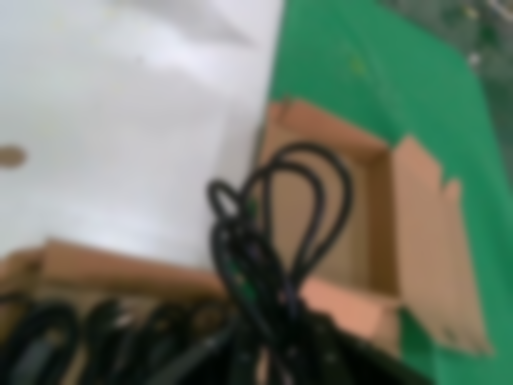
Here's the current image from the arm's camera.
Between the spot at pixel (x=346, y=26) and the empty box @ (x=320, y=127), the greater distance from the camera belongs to the spot at pixel (x=346, y=26).
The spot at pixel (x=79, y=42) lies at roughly 0.406 m from the camera.
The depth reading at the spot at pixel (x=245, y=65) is 0.515 m.
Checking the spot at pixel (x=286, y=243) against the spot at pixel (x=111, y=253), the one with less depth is the spot at pixel (x=111, y=253).
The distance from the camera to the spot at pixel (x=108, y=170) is 0.352 m.
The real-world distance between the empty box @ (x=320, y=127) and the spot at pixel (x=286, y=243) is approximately 0.187 m.
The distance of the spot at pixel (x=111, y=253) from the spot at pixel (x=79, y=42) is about 0.306 m.
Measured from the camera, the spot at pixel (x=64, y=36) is 0.401 m away.
